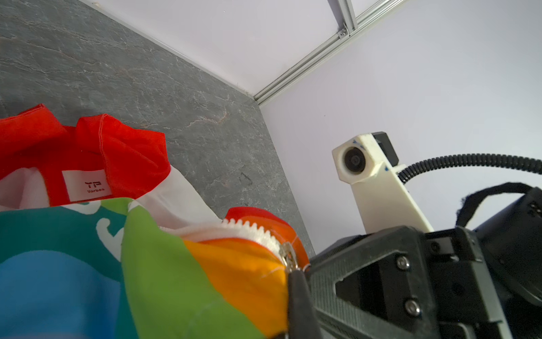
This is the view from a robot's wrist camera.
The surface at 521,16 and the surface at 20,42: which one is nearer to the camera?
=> The surface at 20,42
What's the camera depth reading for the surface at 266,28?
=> 607 mm
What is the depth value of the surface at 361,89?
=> 711 mm
